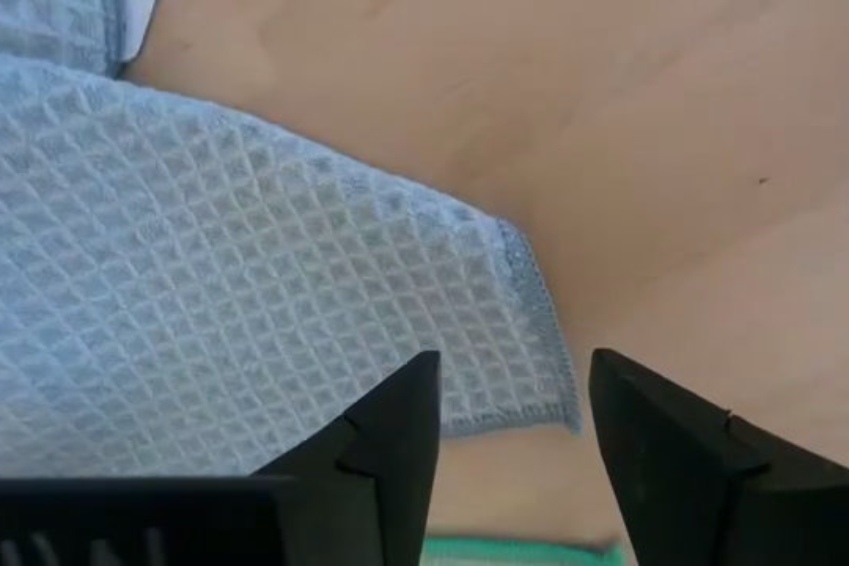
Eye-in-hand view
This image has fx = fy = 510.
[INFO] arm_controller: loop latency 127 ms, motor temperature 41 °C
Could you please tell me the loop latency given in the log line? 127 ms
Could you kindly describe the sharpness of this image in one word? Soft
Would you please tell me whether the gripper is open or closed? The gripper is open, with a gap between its two fingers.
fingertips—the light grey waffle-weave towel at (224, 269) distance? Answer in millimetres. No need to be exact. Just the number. 81
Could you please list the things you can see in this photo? A light blue-grey waffle-weave cloth, part of another item with a green edge, black gripper fingers and a light wooden-looking surface are in view.
